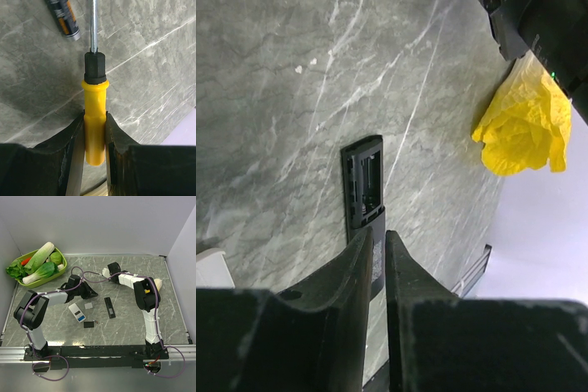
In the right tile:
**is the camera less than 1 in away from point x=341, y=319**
Nope

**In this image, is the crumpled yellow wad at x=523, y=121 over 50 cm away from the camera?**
Nope

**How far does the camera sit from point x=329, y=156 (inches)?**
8.3 in from the camera.

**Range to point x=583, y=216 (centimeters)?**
About 62.6 cm from the camera.

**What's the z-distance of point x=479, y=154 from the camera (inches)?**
It's 18.2 in away.

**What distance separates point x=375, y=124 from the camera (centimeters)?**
Close to 23.8 cm.

